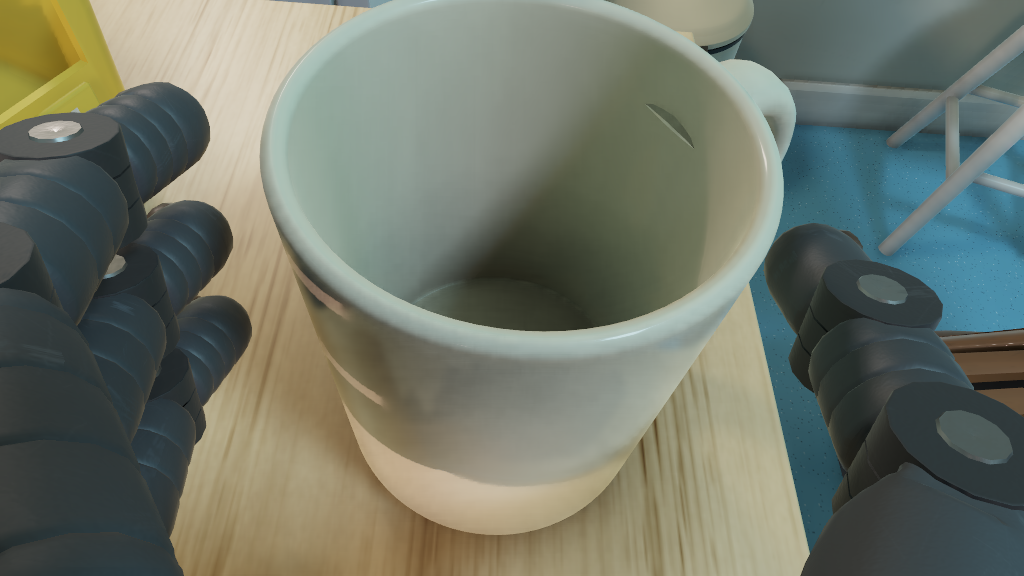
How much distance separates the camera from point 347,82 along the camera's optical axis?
11.9cm

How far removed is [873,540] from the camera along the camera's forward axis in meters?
0.07

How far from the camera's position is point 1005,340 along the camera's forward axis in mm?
725

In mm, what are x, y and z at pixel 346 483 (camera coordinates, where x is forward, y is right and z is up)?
(166, -41, -48)

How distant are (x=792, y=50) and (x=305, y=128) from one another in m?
1.36

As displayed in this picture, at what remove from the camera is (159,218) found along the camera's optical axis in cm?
12.3

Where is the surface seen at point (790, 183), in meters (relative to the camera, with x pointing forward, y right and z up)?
(1.302, 0.543, 0.204)

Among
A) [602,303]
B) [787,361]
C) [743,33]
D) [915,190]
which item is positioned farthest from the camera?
[915,190]

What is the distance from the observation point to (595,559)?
16.0 cm

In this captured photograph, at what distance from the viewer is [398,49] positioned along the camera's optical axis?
0.12 meters

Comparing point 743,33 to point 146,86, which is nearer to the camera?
point 146,86

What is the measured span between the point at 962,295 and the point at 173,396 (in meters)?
1.36

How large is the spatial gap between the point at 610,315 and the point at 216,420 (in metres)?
0.11

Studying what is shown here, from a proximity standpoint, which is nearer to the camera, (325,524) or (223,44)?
(325,524)

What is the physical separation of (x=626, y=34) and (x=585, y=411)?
0.07 m

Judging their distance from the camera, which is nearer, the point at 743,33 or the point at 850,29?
the point at 743,33

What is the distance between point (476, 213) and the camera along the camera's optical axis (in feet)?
0.56

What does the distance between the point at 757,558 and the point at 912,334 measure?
3.27 inches

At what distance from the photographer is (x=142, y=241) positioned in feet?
0.38

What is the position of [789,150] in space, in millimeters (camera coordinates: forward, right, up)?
(1356, 563, 279)

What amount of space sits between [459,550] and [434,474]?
4.2cm

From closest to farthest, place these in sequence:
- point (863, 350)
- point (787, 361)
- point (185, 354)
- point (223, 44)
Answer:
point (863, 350), point (185, 354), point (223, 44), point (787, 361)

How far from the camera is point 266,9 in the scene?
0.27 metres
